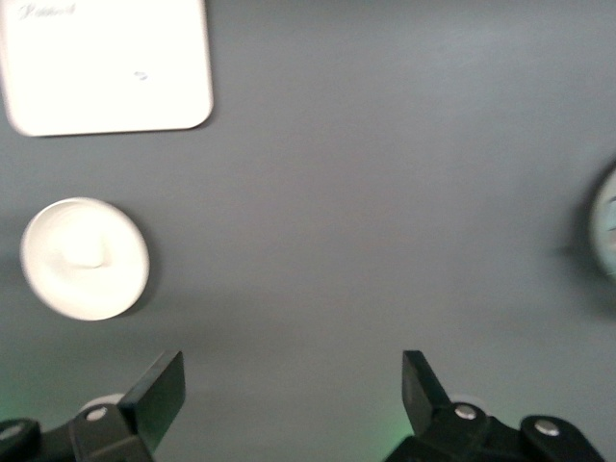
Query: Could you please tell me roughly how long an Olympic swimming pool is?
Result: 50 metres
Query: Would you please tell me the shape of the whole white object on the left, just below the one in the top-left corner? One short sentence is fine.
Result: It is round.
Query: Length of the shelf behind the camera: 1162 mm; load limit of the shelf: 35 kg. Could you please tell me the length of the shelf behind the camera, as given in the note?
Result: 1162 mm
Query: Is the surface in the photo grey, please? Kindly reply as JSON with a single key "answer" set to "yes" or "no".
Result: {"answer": "yes"}
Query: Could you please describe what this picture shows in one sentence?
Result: Two black gripper fingers reach over a plain grey surface that holds a white rounded-corner object, a round white lid-like object and part of another pale object at the right edge.
Query: How far does the camera sit from the spot at pixel 527,41?
Result: 529 mm
